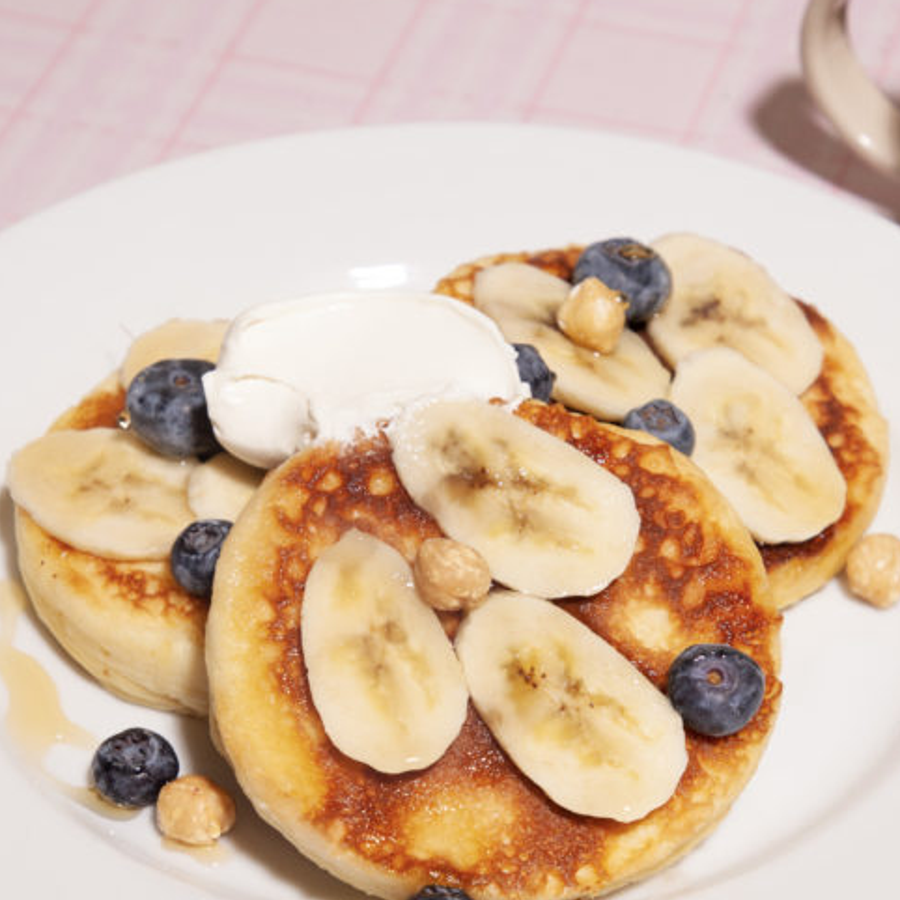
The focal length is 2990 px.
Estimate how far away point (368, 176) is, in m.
0.659
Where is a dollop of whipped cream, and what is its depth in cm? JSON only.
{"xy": [350, 366], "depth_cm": 57.9}
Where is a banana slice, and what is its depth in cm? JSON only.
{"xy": [516, 495], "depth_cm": 55.7}
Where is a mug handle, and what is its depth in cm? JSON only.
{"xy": [839, 53], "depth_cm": 67.9}
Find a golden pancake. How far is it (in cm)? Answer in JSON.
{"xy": [477, 775], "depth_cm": 54.0}
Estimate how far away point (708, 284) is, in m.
0.619
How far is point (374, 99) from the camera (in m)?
0.729
